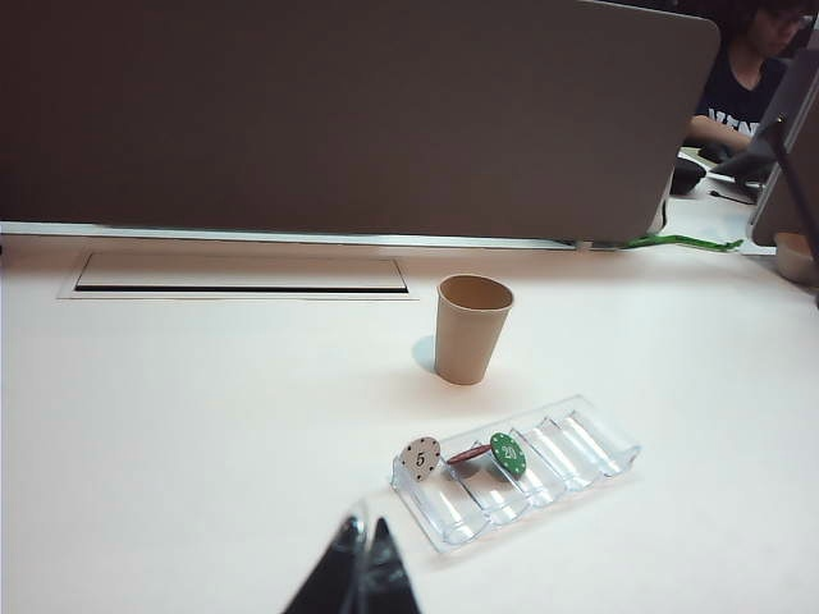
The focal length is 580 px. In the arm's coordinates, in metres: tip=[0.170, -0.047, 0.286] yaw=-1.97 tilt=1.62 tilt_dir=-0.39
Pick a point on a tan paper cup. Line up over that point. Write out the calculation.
Tan paper cup: at (470, 326)
Spot straight below the gripper: below the image
Error right in the image ≈ 0.066 m
Error up in the image ≈ 0.404 m
Image right, in the arm's axes = (cos(yaw), sin(yaw)) = (cos(-1.97), sin(-1.97)) = (-0.389, -0.921)
Image up, in the arm's axes = (-sin(yaw), cos(yaw)) = (0.921, -0.389)
Move = error right · image right + error up · image up = 0.066 · (-0.389, -0.921) + 0.404 · (0.921, -0.389) = (0.346, -0.218) m
New position = tip + move = (0.170, -0.047) + (0.346, -0.218) = (0.516, -0.265) m
Length of the move = √(0.346² + (-0.218)²) = 0.409 m
Lined up to begin with (within 0.02 m)? 0.409 ≥ 0.02, so no
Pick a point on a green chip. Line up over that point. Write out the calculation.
Green chip: at (507, 453)
Spot straight below the gripper: below the image
Error right in the image ≈ 0.099 m
Error up in the image ≈ 0.311 m
Image right, in the arm's axes = (cos(yaw), sin(yaw)) = (cos(-1.97), sin(-1.97)) = (-0.389, -0.921)
Image up, in the arm's axes = (-sin(yaw), cos(yaw)) = (0.921, -0.389)
Move = error right · image right + error up · image up = 0.099 · (-0.389, -0.921) + 0.311 · (0.921, -0.389) = (0.248, -0.212) m
New position = tip + move = (0.170, -0.047) + (0.248, -0.212) = (0.418, -0.259) m
Length of the move = √(0.248² + (-0.212)²) = 0.326 m
Lined up to begin with (within 0.02 m)? 0.326 ≥ 0.02, so no
